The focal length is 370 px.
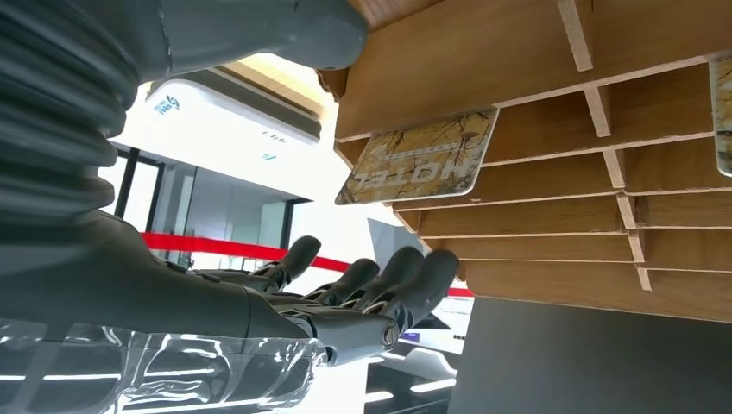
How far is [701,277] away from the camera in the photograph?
6.27 inches

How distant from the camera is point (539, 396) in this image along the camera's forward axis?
240 millimetres

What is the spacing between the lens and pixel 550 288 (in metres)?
0.20

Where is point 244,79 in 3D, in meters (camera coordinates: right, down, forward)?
(-0.090, -0.099, 0.278)

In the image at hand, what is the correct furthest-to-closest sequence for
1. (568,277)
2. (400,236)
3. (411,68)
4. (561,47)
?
(400,236), (568,277), (411,68), (561,47)

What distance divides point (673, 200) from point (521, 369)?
16.9 centimetres

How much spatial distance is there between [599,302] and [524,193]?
0.08 metres

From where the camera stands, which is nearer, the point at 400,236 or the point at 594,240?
the point at 594,240

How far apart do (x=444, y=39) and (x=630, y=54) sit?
0.06 metres

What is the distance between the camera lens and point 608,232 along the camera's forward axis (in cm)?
14.4

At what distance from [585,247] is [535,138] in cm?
7.3

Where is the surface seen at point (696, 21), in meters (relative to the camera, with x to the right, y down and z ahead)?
(0.075, -0.043, 0.084)

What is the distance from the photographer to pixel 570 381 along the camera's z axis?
23.3 cm

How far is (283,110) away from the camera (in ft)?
0.97

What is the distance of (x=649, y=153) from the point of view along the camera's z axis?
0.411ft

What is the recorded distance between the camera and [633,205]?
0.441 feet

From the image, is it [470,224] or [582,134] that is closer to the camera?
[582,134]

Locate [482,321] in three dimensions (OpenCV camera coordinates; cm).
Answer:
(9.6, 8.9, 30.0)

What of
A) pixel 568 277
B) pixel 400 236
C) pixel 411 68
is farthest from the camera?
pixel 400 236

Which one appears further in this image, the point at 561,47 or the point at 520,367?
the point at 520,367

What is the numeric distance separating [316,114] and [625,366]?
28.4 cm

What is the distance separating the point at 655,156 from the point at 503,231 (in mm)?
65

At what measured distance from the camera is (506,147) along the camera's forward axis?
0.439 ft
